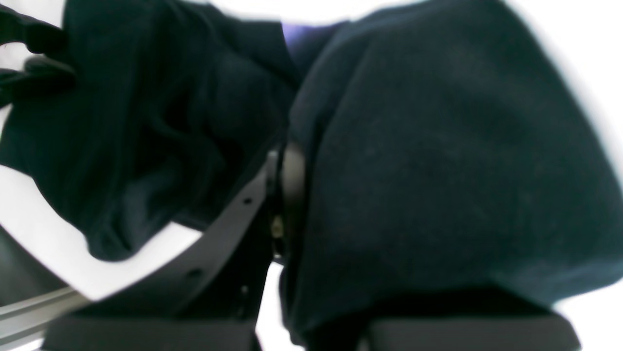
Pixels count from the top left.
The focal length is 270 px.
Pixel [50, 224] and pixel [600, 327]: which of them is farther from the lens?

Looks like pixel [50, 224].

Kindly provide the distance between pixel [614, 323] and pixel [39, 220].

About 54.5 centimetres apart.

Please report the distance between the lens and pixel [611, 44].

I'd estimate 20.4 centimetres.

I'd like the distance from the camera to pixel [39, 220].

28.8 centimetres or so.

